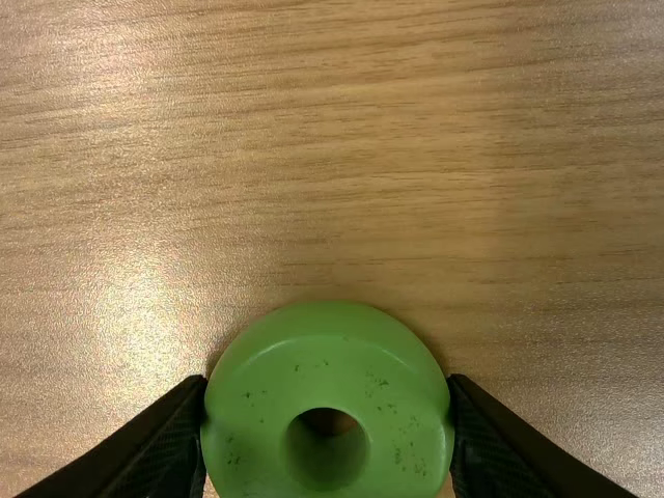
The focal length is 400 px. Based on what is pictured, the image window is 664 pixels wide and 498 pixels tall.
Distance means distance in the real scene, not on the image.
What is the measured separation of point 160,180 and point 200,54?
2.9 centimetres

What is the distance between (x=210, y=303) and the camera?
0.095m

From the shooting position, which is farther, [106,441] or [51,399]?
[51,399]

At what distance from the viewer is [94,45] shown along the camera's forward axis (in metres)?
0.088

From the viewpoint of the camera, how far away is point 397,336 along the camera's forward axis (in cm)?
8.3

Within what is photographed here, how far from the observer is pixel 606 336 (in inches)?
3.63

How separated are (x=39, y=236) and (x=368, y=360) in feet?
0.268

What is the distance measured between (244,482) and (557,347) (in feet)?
0.247

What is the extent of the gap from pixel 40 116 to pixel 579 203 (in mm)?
123

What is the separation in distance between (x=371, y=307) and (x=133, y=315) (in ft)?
0.187

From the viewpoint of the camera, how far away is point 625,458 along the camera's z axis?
0.096 meters

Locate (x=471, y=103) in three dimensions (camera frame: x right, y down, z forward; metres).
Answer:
(0.032, -0.032, 0.087)

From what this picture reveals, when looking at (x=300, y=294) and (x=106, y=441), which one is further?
(x=300, y=294)

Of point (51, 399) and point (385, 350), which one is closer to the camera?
point (385, 350)

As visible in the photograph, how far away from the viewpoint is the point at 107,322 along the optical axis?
9.7 cm

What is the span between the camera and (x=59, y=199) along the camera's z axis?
93 millimetres

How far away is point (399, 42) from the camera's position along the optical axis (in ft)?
0.281

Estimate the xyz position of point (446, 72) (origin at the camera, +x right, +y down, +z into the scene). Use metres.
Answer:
(0.026, -0.039, 0.086)

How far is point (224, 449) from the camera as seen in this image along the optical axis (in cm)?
7.7

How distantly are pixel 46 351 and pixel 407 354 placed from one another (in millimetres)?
87

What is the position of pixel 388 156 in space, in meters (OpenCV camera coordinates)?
(0.014, -0.021, 0.089)
